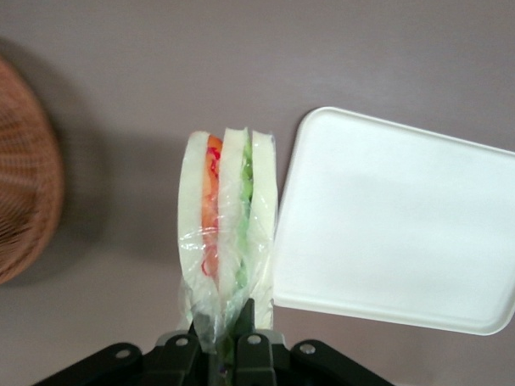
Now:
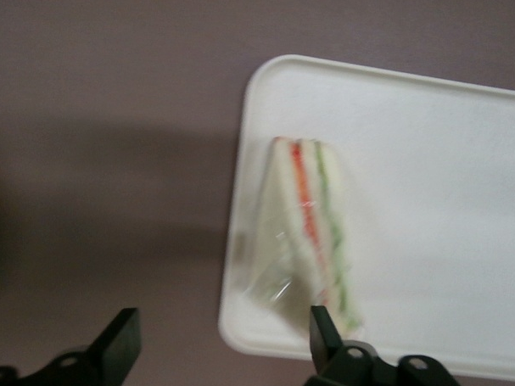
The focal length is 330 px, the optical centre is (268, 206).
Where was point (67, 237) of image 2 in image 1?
[160, 217]
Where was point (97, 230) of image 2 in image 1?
hidden
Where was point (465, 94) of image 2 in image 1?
[437, 138]
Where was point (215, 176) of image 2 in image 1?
hidden
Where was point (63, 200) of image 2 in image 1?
[162, 190]
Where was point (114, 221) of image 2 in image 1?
hidden
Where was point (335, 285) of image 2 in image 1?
moved
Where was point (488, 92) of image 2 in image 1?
[451, 138]
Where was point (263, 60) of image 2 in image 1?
[312, 107]
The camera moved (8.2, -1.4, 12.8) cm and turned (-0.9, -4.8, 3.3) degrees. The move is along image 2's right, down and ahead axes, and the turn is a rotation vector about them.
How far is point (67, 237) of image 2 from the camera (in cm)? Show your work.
In image 1: (160, 217)
Lens distortion: small
Without the rotation = (160, 217) rotated by (0.9, 4.8, -3.3) degrees = (191, 217)
Disparity in x = 191 - 67 = 124 px
Pixels from centre = 191 - 268 = -77 px
Depth = (focal length * move right - pixels from centre * move ahead) / disparity = (330 * 8.2 - (-77) * 12.8) / 124 = (2706 - (-985.6)) / 124 = 3691.6 / 124 = 29.8 cm
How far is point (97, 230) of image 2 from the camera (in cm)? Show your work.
In image 1: hidden, so can't triangulate
Estimated depth ≈ 29.5 cm
